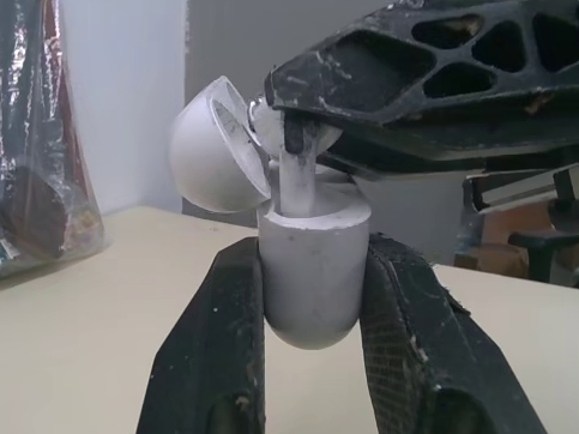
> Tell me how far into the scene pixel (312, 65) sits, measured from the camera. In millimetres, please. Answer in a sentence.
The camera is 71 millimetres from pixel (312, 65).
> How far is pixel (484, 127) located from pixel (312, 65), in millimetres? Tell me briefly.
27 millimetres
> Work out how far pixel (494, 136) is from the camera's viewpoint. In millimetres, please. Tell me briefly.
71 millimetres from the camera.
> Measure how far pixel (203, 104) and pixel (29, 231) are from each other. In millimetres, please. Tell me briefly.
Around 517 millimetres.
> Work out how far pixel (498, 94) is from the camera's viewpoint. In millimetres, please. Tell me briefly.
Approximately 67 millimetres.
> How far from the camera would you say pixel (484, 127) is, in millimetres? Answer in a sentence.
It's roughly 71 millimetres from the lens.
